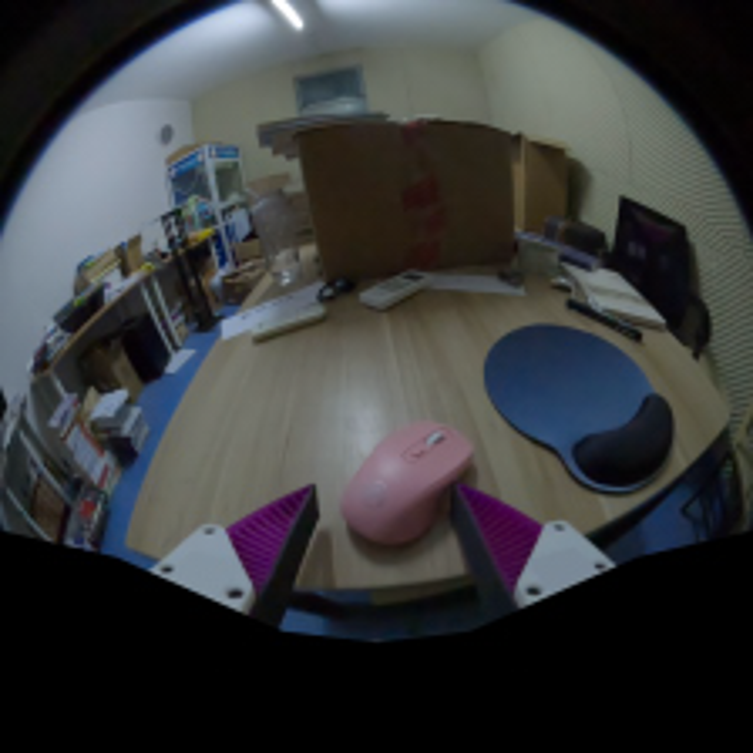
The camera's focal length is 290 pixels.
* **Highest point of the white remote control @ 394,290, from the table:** 1.8cm
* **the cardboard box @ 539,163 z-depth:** 142.5cm
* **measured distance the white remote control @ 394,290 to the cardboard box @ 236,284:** 249.4cm
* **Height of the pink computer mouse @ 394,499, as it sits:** 4.0cm
